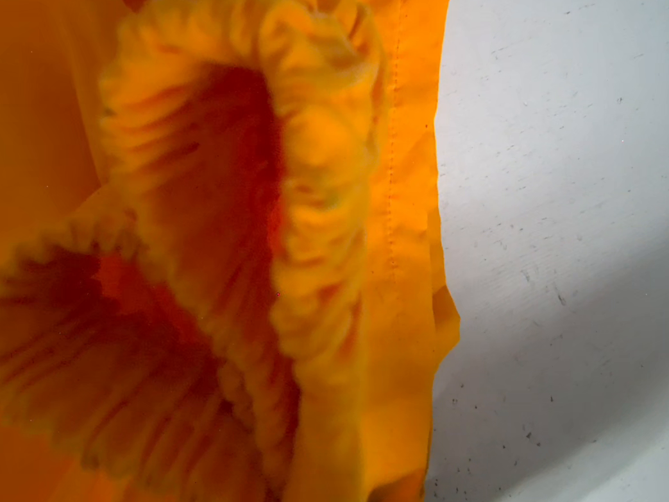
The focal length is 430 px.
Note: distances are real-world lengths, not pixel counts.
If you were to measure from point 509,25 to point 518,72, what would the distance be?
0.084 ft

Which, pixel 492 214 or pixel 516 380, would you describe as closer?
pixel 492 214

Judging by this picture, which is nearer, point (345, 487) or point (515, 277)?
point (345, 487)

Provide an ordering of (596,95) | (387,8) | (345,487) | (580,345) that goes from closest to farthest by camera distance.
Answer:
1. (345,487)
2. (387,8)
3. (596,95)
4. (580,345)

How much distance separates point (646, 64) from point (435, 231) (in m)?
0.177

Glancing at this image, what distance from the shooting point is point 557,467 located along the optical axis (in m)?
0.314

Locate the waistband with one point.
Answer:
(310, 96)

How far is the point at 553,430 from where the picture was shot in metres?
0.307

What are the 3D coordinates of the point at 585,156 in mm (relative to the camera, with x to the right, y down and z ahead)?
(152, -56, 281)

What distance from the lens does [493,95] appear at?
0.249 meters

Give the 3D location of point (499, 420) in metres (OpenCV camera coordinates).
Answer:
(0.097, 0.093, 0.291)

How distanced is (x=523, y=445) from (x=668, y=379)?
120mm

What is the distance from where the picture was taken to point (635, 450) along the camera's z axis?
0.337 meters

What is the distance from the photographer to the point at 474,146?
251mm

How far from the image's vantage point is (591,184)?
0.286 meters

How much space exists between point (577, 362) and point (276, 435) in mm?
281

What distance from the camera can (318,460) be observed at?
73 mm

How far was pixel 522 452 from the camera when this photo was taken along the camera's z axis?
0.301 m
